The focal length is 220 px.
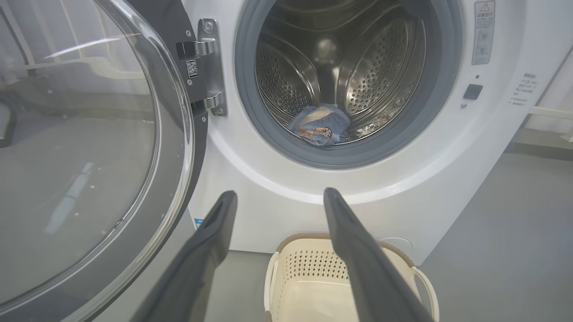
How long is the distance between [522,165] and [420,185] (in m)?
1.02

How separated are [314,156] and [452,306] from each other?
0.46 m

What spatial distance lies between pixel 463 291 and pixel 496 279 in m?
0.11

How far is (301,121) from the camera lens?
497 mm

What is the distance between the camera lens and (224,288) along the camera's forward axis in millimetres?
494

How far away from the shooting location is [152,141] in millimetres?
245

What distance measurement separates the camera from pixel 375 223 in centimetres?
46.1

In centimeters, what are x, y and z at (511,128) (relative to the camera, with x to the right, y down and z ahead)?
(35.1, -4.2, 32.5)

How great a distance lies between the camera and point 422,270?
0.53 metres

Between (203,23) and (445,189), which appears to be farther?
(445,189)

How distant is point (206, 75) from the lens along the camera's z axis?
1.033ft

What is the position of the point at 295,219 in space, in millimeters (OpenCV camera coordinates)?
(22, 137, 470)

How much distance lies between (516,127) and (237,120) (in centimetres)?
44.1

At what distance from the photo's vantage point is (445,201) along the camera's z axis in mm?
416

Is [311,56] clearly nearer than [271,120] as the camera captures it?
No

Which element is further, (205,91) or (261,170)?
(261,170)

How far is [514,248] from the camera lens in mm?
588

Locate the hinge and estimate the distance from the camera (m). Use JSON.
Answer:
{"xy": [210, 67], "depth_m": 0.312}
